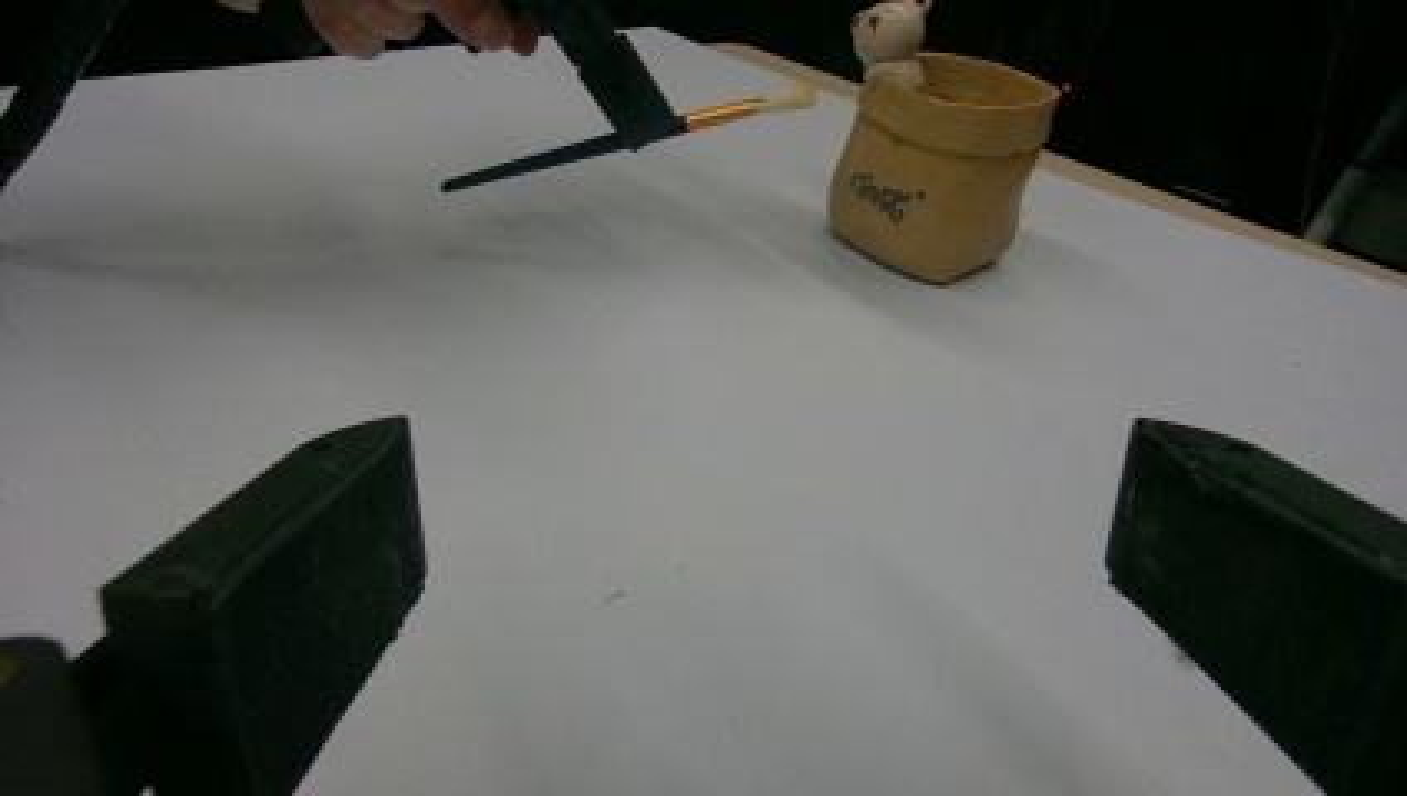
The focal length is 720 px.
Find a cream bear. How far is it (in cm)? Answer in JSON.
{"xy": [887, 51], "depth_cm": 28.5}
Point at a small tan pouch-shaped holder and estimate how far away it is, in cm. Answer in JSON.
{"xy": [944, 140], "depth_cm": 27.8}
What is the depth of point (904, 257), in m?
0.311
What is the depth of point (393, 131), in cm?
42.3
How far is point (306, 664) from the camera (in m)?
0.066
